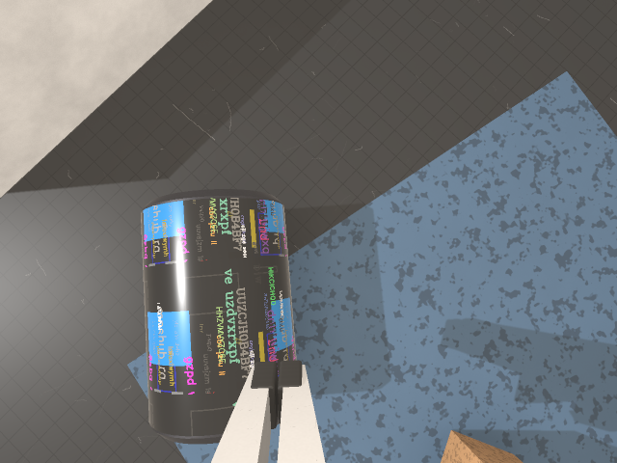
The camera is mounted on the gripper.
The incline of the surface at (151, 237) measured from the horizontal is 41°.
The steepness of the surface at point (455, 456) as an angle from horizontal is 90°.
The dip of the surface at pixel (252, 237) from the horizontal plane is 38°.
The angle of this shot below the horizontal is 84°.
